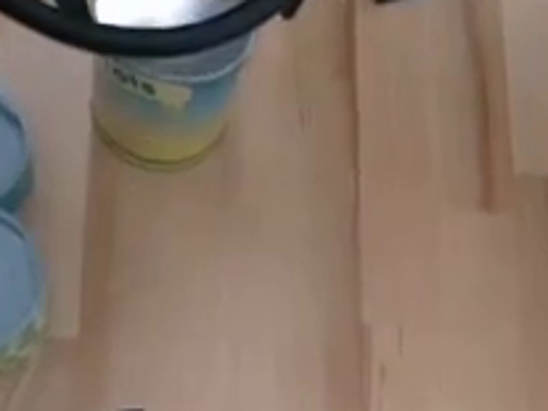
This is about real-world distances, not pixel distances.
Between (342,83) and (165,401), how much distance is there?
19.9 cm

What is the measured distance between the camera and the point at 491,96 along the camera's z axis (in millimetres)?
501

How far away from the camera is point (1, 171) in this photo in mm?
395

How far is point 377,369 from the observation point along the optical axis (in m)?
0.429

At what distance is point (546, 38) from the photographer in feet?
1.720

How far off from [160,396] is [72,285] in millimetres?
67

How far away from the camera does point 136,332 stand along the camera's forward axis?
1.345 feet

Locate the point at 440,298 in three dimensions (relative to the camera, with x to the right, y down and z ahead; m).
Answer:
(0.090, 0.050, 0.450)

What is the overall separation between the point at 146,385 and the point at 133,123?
121mm

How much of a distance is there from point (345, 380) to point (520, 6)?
262mm

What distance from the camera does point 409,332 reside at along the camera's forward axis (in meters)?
0.439

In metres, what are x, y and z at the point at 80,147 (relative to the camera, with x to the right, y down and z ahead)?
(-0.093, -0.027, 0.437)

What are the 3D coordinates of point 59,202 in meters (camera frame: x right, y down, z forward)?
(-0.101, 0.000, 0.425)

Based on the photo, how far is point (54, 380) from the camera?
1.295ft

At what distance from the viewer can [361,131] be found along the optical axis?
47.4 centimetres

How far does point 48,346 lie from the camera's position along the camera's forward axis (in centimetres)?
39.9
